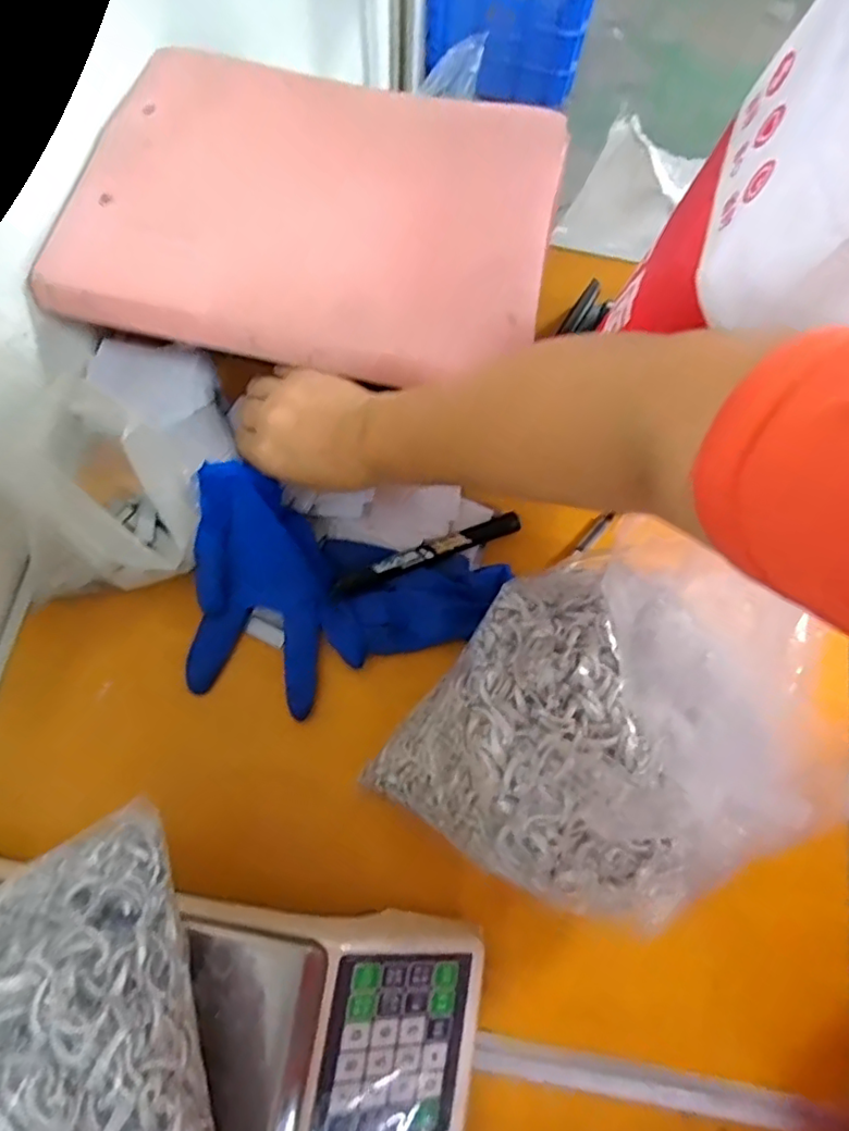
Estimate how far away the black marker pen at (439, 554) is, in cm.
45.9
